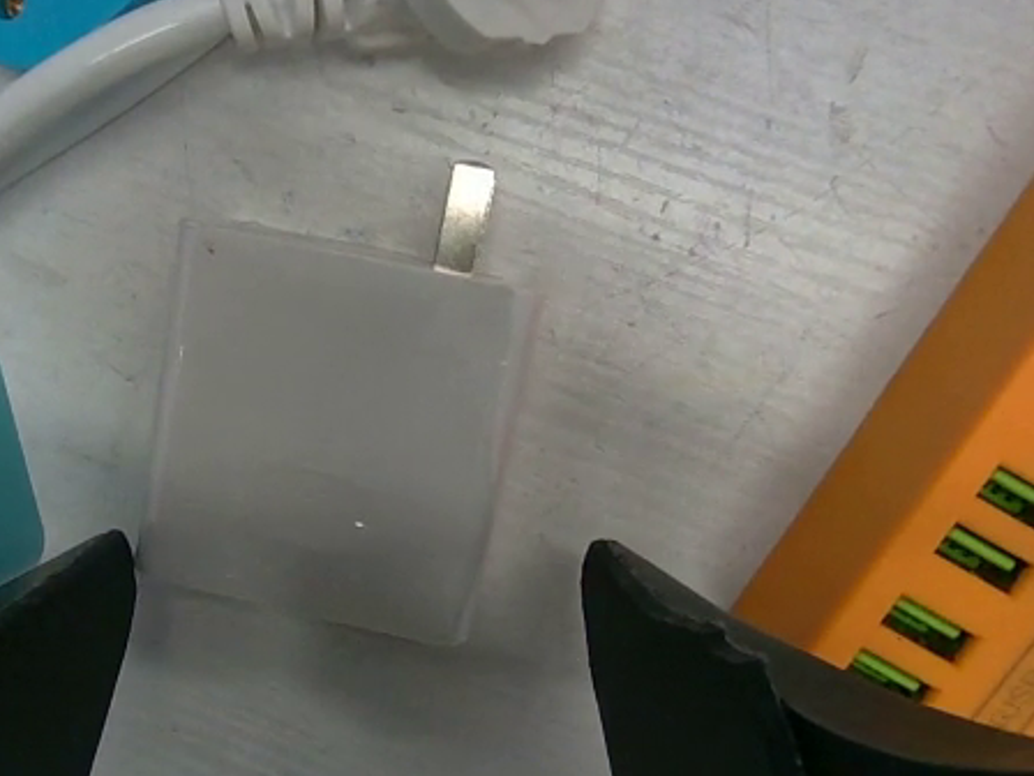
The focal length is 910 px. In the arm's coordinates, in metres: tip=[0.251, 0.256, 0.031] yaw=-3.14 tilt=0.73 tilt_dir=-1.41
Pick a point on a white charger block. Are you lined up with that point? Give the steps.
White charger block: at (338, 400)
Going straight down, the gripper lands at: (354, 562)
Error right in the picture ≈ -0.001 m
Error up in the picture ≈ 0.028 m
Picture right, in the arm's axes = (cos(yaw), sin(yaw)) = (cos(-3.14), sin(-3.14)) = (-1.000, -0.002)
Picture up, in the arm's axes = (-sin(yaw), cos(yaw)) = (0.002, -1.000)
Move = error right * picture right + error up * picture up = -0.001 * (-1.000, -0.002) + 0.028 * (0.002, -1.000) = (0.001, -0.028) m
New position = tip + move = (0.251, 0.256) + (0.001, -0.028) = (0.252, 0.228) m
Distance to move = sqrt(0.001^2 + (-0.028)^2) = 0.028 m
Lined up (within 0.02 m)? 0.028 >= 0.02, so no
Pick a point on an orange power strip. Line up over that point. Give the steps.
Orange power strip: at (954, 564)
Going straight down, the gripper lands at: (354, 562)
Error right in the picture ≈ 0.087 m
Error up in the picture ≈ 0.007 m
Picture right, in the arm's axes = (cos(yaw), sin(yaw)) = (cos(-3.14), sin(-3.14)) = (-1.000, -0.002)
Picture up, in the arm's axes = (-sin(yaw), cos(yaw)) = (0.002, -1.000)
Move = error right * picture right + error up * picture up = 0.087 * (-1.000, -0.002) + 0.007 * (0.002, -1.000) = (-0.087, -0.007) m
New position = tip + move = (0.251, 0.256) + (-0.087, -0.007) = (0.164, 0.249) m
Distance to move = sqrt((-0.087)^2 + (-0.007)^2) = 0.087 m
Lined up before the move (within 0.02 m)? 0.087 >= 0.02, so no
